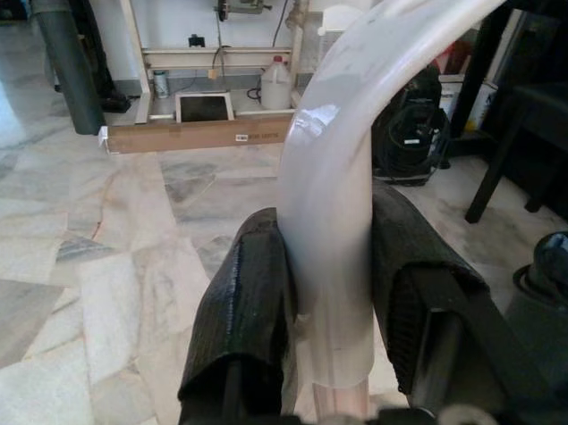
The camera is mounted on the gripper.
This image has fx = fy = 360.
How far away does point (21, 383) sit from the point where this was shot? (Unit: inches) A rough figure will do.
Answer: It's 28 inches away.
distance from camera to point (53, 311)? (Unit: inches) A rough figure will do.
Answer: Close to 33 inches.
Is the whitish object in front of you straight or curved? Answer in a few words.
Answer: Curved at the top.
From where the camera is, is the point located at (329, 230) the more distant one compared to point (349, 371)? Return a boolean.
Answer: false
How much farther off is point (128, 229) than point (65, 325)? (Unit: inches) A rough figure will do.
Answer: My estimate is 9 inches.
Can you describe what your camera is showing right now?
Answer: Two black gripper fingers are around a curved, whitish, translucent object above a marble-like floor, with a long cardboard box, a white jug and other equipment in the background.
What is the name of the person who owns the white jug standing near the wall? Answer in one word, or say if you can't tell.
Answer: Unknown; the photo can't show who owns it.
